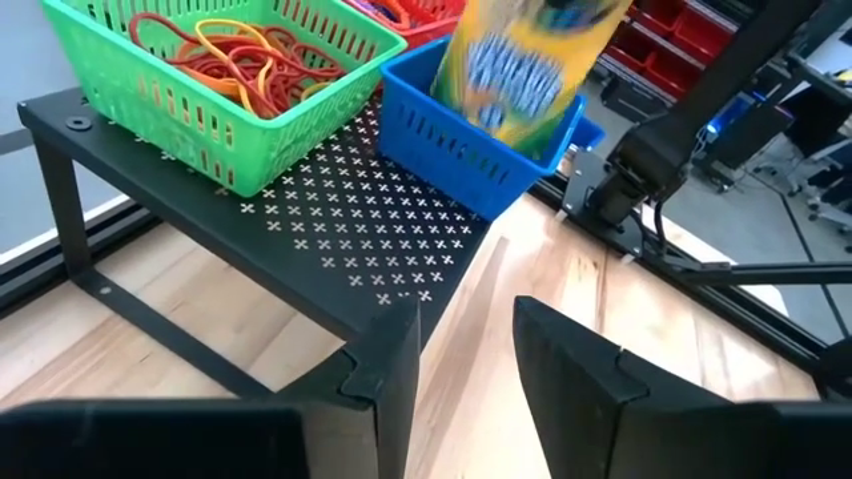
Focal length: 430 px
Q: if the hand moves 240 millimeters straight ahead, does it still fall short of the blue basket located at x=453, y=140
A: nope
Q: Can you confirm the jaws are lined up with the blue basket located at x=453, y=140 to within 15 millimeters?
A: nope
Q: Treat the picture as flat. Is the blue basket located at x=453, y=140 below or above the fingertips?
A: above
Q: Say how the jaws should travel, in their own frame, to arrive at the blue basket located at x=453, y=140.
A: right: 3 millimeters, then up: 27 millimeters, then forward: 155 millimeters
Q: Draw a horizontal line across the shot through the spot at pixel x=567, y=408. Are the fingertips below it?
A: nope
